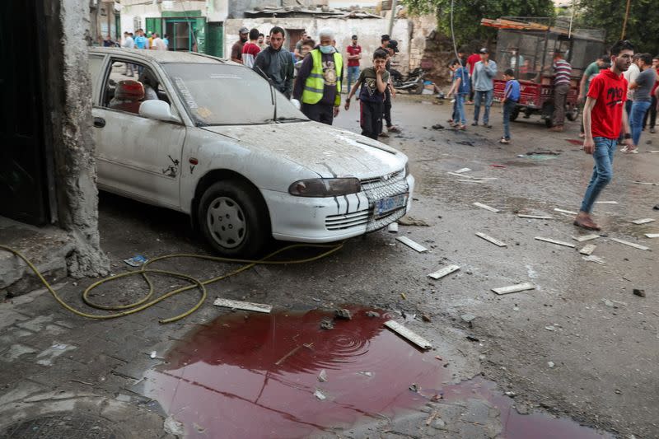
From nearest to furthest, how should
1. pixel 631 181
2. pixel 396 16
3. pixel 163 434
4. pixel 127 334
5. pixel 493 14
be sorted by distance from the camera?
pixel 163 434 → pixel 127 334 → pixel 631 181 → pixel 493 14 → pixel 396 16

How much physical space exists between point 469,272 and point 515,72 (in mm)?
12886

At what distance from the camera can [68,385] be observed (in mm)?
3209

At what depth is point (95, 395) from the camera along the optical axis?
10.3 feet

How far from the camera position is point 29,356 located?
3.46m

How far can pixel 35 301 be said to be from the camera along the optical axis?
13.6 feet

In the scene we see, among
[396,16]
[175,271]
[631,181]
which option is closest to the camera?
[175,271]

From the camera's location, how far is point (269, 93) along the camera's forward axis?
6156mm

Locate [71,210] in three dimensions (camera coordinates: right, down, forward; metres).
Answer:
(-1.98, -0.07, 4.49)

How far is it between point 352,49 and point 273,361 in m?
20.3

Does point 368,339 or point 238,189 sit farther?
point 238,189

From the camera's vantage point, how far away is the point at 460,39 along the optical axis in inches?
944

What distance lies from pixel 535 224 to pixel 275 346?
14.0ft

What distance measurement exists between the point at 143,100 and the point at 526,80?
12768mm

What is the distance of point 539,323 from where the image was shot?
4344mm

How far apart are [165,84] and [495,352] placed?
371cm

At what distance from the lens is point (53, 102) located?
4.27m

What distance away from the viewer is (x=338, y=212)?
186 inches

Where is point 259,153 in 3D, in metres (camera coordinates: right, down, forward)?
(-0.58, -0.54, 4.81)

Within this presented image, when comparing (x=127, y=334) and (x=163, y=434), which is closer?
(x=163, y=434)

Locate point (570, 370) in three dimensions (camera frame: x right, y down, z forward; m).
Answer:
(1.52, 0.95, 3.70)

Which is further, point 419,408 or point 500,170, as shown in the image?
point 500,170

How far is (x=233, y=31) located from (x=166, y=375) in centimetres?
3010
